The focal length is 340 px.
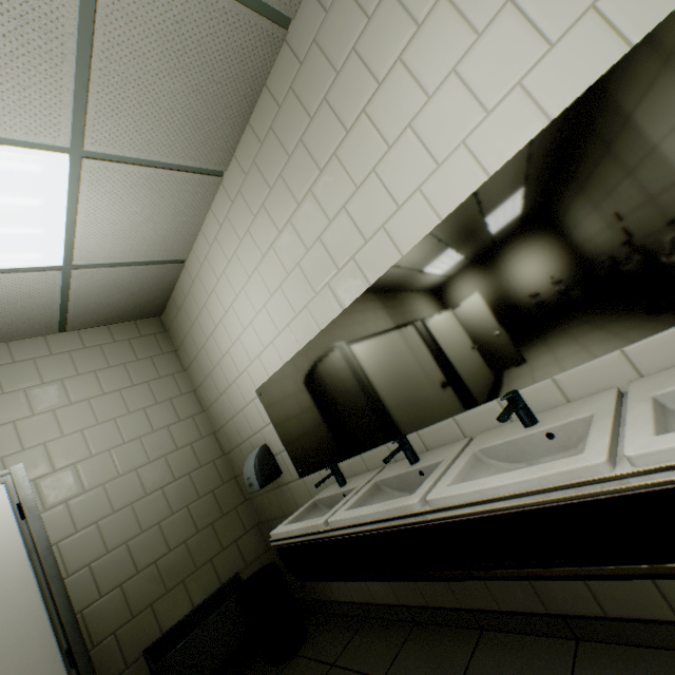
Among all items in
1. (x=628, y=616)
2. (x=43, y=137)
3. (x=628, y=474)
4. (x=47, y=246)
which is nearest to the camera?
(x=628, y=474)

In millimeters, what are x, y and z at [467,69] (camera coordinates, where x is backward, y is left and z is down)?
(-1326, -512, -1055)

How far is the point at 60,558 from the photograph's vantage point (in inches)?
96.3

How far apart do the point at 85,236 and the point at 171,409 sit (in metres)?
1.77

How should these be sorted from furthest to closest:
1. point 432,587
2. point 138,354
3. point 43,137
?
1. point 138,354
2. point 432,587
3. point 43,137

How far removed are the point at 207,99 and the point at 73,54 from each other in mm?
629

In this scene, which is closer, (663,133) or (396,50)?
(663,133)

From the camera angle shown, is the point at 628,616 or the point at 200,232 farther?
the point at 200,232

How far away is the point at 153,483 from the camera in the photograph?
2992mm

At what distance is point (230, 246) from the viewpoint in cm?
263

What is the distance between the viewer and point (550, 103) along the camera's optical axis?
1.19 m

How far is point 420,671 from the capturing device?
1818 mm

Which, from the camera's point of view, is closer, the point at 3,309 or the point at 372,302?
the point at 372,302

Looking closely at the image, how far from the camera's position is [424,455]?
5.86 ft

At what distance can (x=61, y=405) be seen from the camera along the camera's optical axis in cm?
288

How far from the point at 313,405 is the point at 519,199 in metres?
1.73

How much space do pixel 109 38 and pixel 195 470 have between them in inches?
124

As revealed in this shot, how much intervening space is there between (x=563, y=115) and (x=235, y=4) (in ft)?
5.15

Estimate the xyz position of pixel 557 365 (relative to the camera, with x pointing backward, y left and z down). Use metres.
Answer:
(-1.35, -0.88, 0.11)

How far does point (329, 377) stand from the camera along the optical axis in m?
2.23

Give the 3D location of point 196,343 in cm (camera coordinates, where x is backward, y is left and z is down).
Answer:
(-338, 141, 6)

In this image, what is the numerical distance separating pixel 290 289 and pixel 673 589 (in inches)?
89.2

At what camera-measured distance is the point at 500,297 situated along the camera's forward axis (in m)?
1.43
